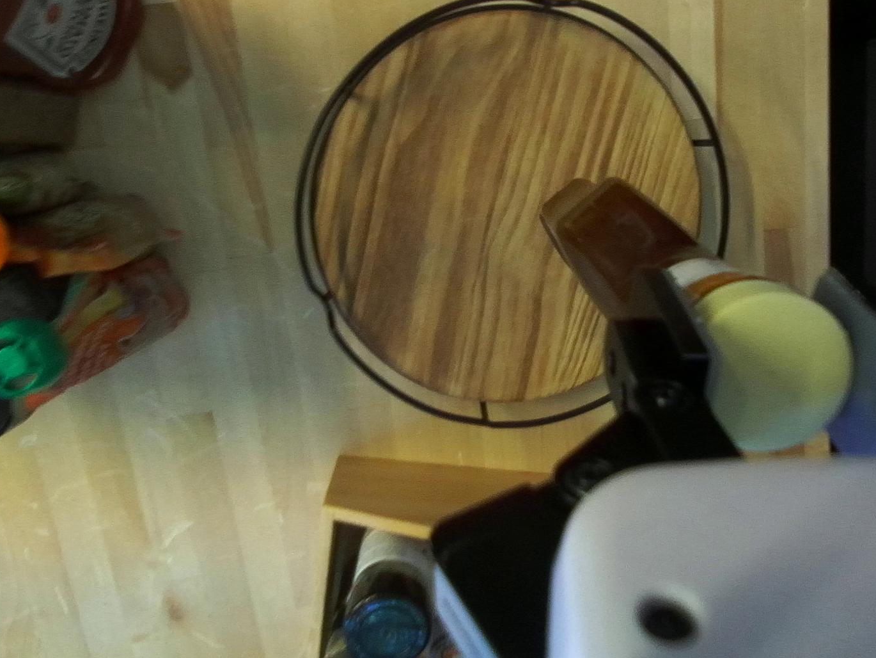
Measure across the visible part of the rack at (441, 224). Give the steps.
Actual span ≈ 27.0 cm
Opposite edges: (363, 370), (648, 36)
Apparent span = √((648 − 363)² + (370 − 36)²) = 439 px
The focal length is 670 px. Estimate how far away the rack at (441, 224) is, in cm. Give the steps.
Depth = focal length × actual span ÷ apparent span = 670 × 27.0 ÷ 439 = 41.2 cm
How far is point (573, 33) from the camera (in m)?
0.377
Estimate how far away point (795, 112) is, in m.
0.419
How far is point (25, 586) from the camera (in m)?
0.442
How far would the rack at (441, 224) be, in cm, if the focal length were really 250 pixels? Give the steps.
Depth = focal length × actual span ÷ apparent span = 250 × 27.0 ÷ 439 = 15.4 cm
